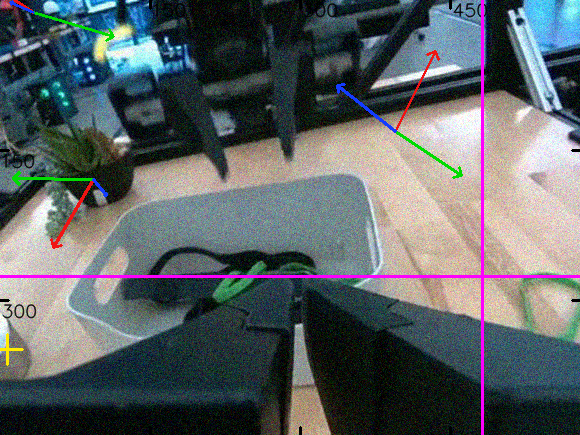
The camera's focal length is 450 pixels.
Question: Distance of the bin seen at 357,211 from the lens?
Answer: 13.5in

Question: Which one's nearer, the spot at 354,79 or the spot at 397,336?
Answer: The spot at 397,336

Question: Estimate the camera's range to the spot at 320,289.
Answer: 3.7in

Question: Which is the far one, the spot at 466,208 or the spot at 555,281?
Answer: The spot at 466,208

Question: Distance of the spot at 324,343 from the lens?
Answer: 3.5in

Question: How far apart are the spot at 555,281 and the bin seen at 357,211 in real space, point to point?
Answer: 5.6in

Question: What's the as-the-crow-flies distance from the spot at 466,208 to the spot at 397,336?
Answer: 15.2in

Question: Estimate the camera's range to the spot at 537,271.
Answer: 13.2in

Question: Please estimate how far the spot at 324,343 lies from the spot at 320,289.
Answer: 0.4in

